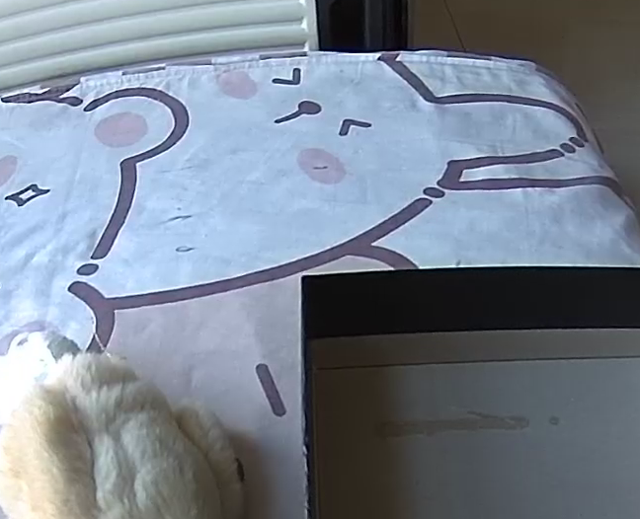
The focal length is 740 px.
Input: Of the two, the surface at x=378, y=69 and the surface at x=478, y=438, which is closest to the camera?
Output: surface at x=478, y=438
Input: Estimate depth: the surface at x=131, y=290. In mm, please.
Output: 444
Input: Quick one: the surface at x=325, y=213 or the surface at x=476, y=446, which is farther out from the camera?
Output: surface at x=325, y=213
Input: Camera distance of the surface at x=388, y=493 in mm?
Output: 328
